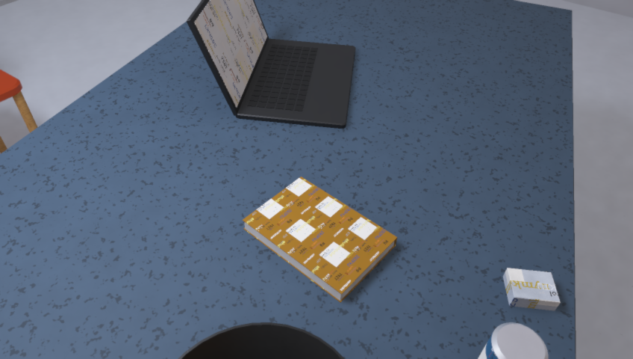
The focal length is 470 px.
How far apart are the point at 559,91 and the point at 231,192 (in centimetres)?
76.1

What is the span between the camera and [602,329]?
4.549ft

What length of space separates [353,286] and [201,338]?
211 mm

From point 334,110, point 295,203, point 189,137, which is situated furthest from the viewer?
point 334,110

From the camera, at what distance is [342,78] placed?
1.028 metres

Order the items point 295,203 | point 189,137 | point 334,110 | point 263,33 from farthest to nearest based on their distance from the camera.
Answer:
point 263,33, point 334,110, point 189,137, point 295,203

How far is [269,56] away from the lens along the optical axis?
42.83 inches

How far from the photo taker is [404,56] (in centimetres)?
113.4

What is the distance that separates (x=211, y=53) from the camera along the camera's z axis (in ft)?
2.798

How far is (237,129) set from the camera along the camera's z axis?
904mm

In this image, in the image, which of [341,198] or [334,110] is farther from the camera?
[334,110]

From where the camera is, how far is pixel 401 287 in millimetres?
654

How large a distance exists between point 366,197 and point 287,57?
464 mm

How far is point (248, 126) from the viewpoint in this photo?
912mm

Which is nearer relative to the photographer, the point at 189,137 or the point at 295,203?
the point at 295,203

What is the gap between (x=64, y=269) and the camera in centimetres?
65.9

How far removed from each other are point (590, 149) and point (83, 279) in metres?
2.042

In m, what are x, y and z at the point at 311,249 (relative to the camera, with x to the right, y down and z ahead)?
(-0.007, 0.100, 0.672)

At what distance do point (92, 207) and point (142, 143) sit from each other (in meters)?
0.165

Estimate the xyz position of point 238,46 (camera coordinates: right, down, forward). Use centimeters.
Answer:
(-16.2, -27.4, 97.1)

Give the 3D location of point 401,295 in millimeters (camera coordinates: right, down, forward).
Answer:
(118, 160, 645)

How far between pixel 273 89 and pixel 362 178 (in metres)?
0.306

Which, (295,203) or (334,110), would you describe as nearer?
(295,203)
